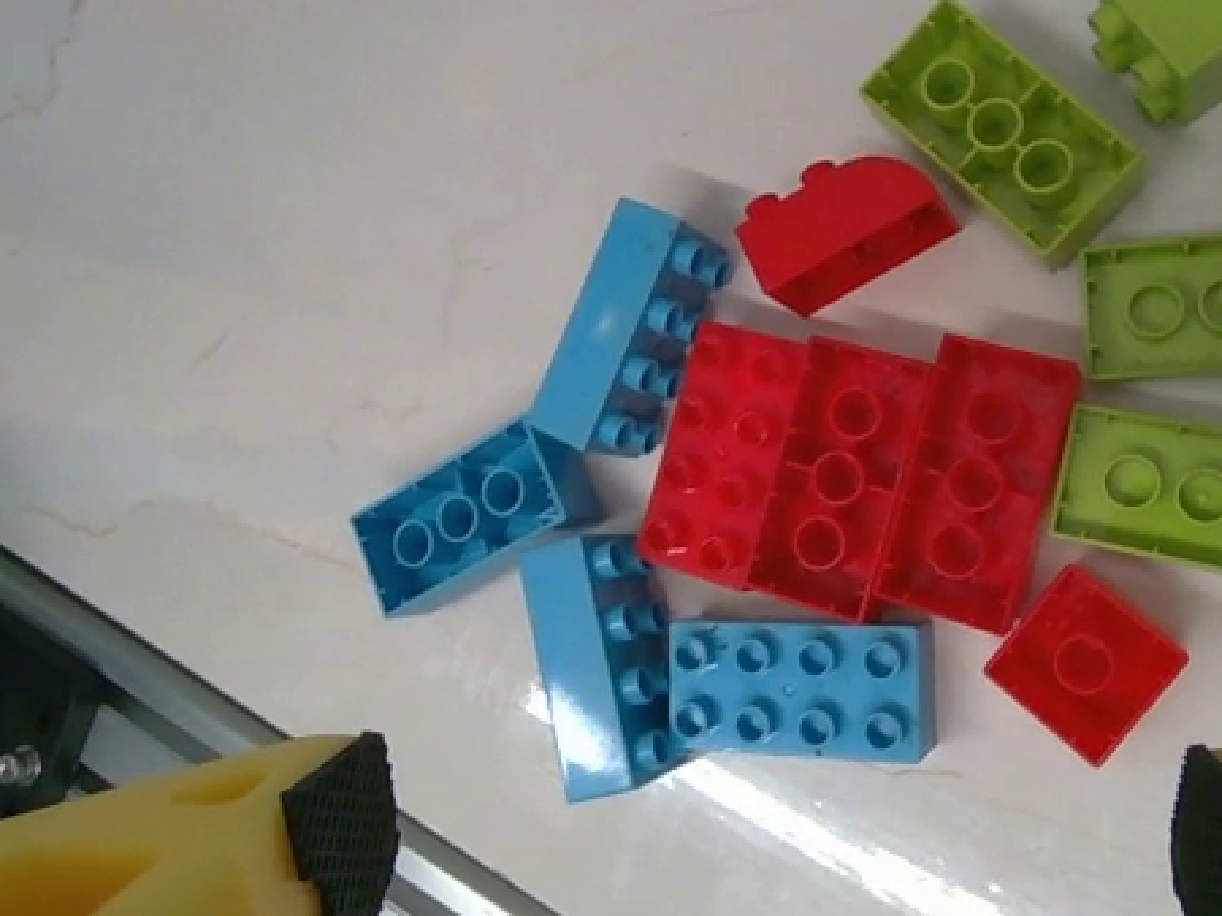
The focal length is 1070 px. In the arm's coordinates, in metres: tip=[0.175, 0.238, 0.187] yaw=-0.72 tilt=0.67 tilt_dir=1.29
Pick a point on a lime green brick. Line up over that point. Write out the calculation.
Lime green brick: at (1174, 25)
Where the gripper would land: (1003, 647)
Error right in the picture ≈ 0.041 m
Error up in the picture ≈ 0.135 m
Picture right, in the arm's axes = (cos(yaw), sin(yaw)) = (cos(-0.72), sin(-0.72)) = (0.752, -0.659)
Picture up, in the arm's axes = (-sin(yaw), cos(yaw)) = (0.659, 0.752)
Move = error right × picture right + error up × picture up = 0.041 × (0.752, -0.659) + 0.135 × (0.659, 0.752) = (0.120, 0.075) m
Goal = tip + move = (0.175, 0.238) + (0.120, 0.075) = (0.295, 0.313) m
Distance to move = √(0.120² + 0.075²) = 0.142 m
Already lined up (within 0.02 m)? 0.142 ≥ 0.02, so no
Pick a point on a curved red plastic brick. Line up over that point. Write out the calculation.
Curved red plastic brick: at (1085, 662)
Where the gripper would land: (1003, 647)
Error right in the picture ≈ 0.018 m
Error up in the picture ≈ -0.003 m
Picture right, in the arm's axes = (cos(yaw), sin(yaw)) = (cos(-0.72), sin(-0.72)) = (0.752, -0.659)
Picture up, in the arm's axes = (-sin(yaw), cos(yaw)) = (0.659, 0.752)
Move = error right × picture right + error up × picture up = 0.018 × (0.752, -0.659) + (-0.003) × (0.659, 0.752) = (0.012, -0.014) m
Goal = tip + move = (0.175, 0.238) + (0.012, -0.014) = (0.187, 0.224) m
Distance to move = √(0.012² + (-0.014)²) = 0.018 m
Already lined up (within 0.02 m)? 0.018 < 0.02, so yes
